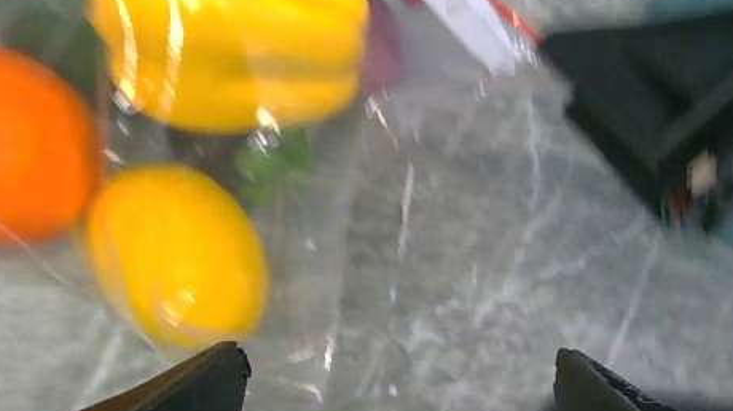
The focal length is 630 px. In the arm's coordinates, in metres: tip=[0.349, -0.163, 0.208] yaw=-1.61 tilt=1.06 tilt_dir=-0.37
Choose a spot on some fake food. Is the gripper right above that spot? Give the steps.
Fake food: at (227, 11)
Spot straight below the gripper: (219, 349)
Gap right in the image ~ -0.029 m
Gap up in the image ~ 0.113 m
Image right, in the arm's axes = (cos(yaw), sin(yaw)) = (cos(-1.61), sin(-1.61)) = (-0.039, -0.999)
Image up, in the arm's axes = (-sin(yaw), cos(yaw)) = (0.999, -0.039)
Move = gap right * image right + gap up * image up = -0.029 * (-0.039, -0.999) + 0.113 * (0.999, -0.039) = (0.114, 0.025) m
New position = tip + move = (0.349, -0.163) + (0.114, 0.025) = (0.463, -0.138) m
Length of the move = sqrt(0.114**2 + 0.025**2) = 0.117 m
Lined up (within 0.02 m)? 0.117 >= 0.02, so no
